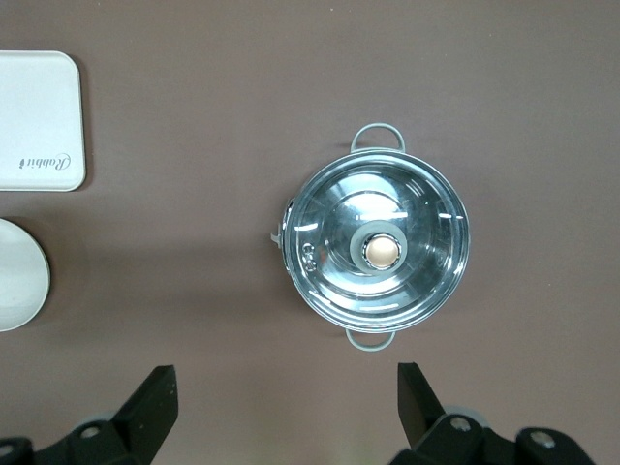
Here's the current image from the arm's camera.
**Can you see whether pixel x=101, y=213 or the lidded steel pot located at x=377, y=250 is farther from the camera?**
Pixel x=101, y=213

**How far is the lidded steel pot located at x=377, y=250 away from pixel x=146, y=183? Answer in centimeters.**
40.9 cm

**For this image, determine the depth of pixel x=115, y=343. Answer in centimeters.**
65.6 cm

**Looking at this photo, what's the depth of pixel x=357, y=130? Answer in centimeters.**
59.7 cm

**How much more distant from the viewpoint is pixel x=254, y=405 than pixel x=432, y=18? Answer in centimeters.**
9.1 cm

